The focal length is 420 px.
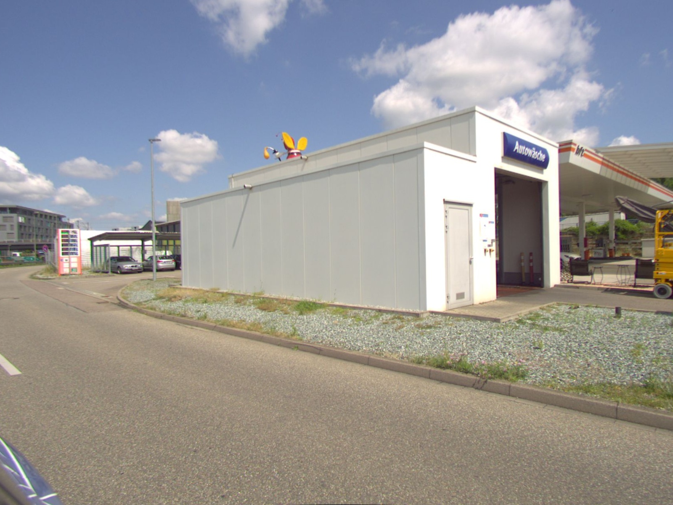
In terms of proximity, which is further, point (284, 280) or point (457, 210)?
point (284, 280)

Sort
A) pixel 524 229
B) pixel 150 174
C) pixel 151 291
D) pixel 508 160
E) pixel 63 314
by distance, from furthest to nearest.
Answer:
pixel 150 174 > pixel 151 291 > pixel 524 229 > pixel 63 314 > pixel 508 160

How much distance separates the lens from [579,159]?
17.1m

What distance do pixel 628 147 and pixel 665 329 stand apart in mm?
15534

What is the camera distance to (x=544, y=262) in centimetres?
1278

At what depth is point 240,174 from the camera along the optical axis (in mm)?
17082

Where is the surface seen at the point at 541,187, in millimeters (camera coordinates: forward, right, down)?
(13433, 6664, -2041)

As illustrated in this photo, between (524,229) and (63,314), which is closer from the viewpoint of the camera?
(63,314)

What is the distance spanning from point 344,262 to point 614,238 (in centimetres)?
3764

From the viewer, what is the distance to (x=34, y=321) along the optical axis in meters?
10.9

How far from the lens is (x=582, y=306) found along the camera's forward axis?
9.43 metres

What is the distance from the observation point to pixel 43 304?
14.8 meters

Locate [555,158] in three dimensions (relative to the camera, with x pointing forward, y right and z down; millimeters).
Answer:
(12988, 6885, -2856)

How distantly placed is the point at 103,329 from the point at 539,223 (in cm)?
1282

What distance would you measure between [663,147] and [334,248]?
16.5m

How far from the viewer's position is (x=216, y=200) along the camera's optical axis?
14.2 m

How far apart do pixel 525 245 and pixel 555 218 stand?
144 cm

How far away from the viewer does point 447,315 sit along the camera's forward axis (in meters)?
7.74

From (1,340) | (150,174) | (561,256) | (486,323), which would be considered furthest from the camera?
(150,174)

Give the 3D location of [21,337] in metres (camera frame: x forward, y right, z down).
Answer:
(8.57, -6.30, 1.65)

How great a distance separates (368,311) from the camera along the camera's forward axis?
8.70 metres

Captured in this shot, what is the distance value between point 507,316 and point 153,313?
29.0 feet
